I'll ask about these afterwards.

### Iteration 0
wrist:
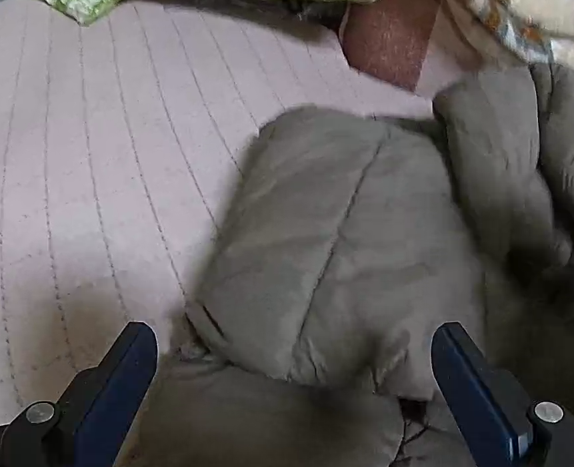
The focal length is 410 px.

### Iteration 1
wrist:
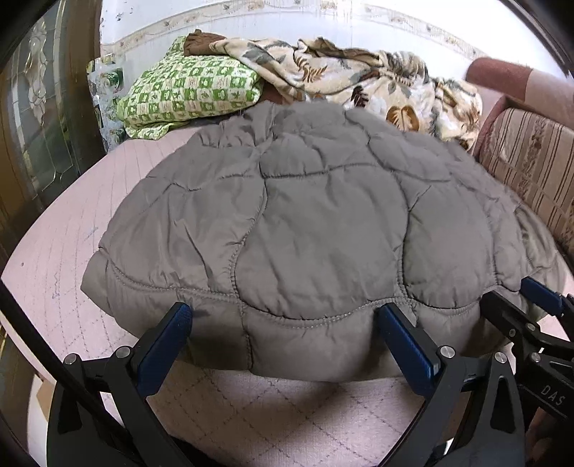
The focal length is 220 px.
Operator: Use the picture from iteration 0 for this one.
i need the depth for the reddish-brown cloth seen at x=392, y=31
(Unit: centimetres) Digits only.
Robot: 42.3
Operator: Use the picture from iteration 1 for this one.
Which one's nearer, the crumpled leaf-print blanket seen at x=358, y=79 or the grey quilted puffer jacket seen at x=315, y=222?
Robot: grey quilted puffer jacket
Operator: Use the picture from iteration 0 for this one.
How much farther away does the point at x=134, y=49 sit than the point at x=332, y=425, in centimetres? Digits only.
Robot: 21.6
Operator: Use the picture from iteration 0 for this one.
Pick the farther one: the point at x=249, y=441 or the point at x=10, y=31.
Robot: point at x=10, y=31
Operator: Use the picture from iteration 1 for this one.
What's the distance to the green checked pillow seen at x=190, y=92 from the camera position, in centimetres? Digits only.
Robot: 49.4
